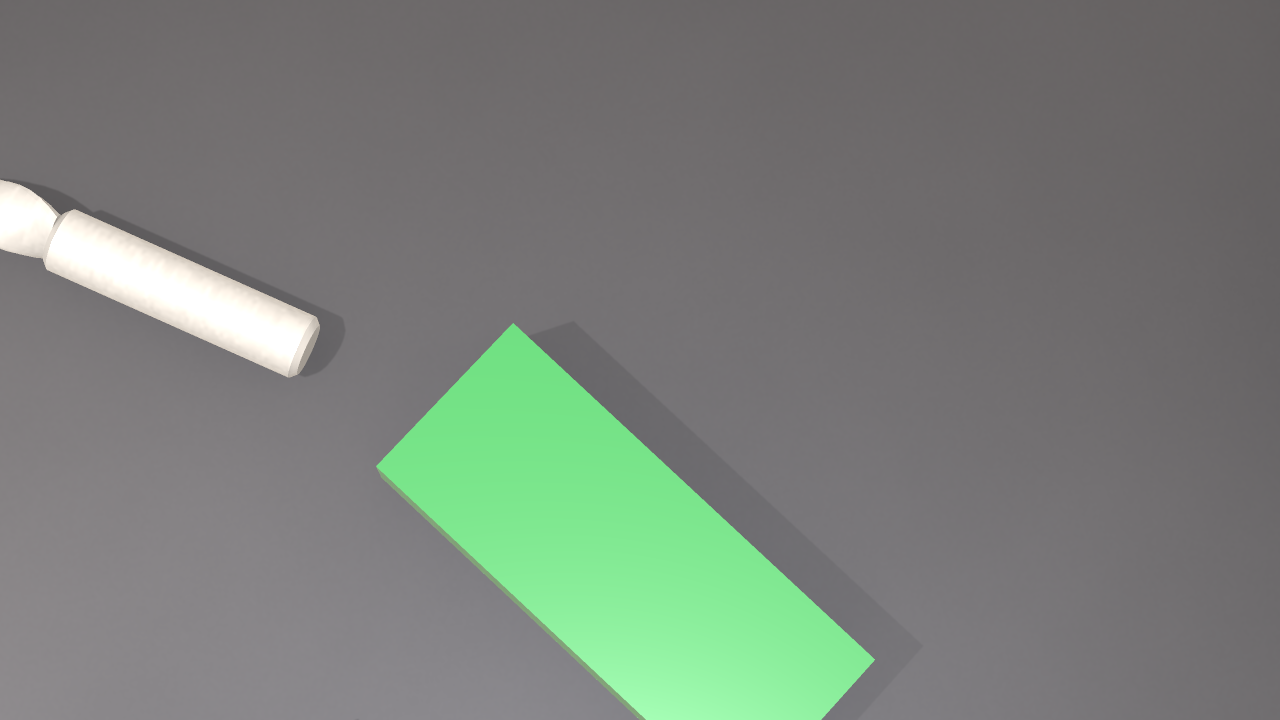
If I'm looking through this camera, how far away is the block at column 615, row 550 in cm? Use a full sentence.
The camera is separated from the block at column 615, row 550 by 30.6 cm.

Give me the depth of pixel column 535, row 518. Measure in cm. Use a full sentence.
Looking through the camera, pixel column 535, row 518 is about 30.6 cm away.

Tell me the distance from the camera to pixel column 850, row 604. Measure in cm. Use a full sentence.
Relative to the camera, pixel column 850, row 604 sits at a depth of 32.3 cm.

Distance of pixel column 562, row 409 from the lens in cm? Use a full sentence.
In this image, the depth of pixel column 562, row 409 is roughly 30.8 cm.

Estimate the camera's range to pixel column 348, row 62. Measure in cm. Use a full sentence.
The image puts pixel column 348, row 62 at a depth of 32.9 cm.

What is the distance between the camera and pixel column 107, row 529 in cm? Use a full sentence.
The camera sees pixel column 107, row 529 at a depth of 31.8 cm.

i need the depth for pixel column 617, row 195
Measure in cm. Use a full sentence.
Pixel column 617, row 195 is at a depth of 32.9 cm.

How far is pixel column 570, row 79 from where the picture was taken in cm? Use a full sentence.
Pixel column 570, row 79 sits 33.1 cm from the camera.

